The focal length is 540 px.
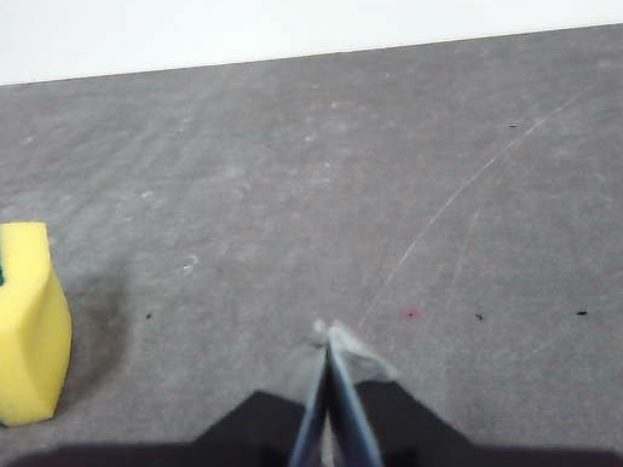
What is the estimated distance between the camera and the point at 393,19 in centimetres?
72.2

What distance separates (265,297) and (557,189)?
22.1cm

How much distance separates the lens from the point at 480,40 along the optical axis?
70.9 cm

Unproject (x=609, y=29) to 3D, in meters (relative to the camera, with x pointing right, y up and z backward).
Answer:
(0.370, 0.254, -0.670)

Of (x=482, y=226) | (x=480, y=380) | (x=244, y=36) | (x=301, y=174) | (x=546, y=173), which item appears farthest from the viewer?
(x=244, y=36)

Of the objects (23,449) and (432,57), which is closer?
(23,449)

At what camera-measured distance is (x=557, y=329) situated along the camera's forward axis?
278 millimetres

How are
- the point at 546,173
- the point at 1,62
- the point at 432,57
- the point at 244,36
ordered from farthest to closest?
the point at 1,62
the point at 244,36
the point at 432,57
the point at 546,173

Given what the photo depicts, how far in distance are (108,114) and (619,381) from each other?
0.60 metres

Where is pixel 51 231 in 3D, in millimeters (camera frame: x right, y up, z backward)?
(-206, 1, -441)

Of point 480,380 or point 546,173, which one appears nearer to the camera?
point 480,380

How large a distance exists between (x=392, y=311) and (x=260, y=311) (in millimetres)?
78

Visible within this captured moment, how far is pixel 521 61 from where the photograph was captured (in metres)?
0.62

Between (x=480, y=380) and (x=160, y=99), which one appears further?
(x=160, y=99)

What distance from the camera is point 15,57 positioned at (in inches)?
32.30

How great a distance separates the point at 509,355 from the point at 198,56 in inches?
25.80

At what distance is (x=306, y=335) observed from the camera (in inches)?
11.92

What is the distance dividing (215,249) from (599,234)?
0.25 m

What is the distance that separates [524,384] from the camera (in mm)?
254

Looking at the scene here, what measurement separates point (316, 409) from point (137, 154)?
0.49 metres

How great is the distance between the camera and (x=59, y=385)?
11.46 inches

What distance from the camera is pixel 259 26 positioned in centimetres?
75.0

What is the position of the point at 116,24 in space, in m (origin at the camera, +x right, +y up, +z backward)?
(-0.272, 0.292, -0.776)
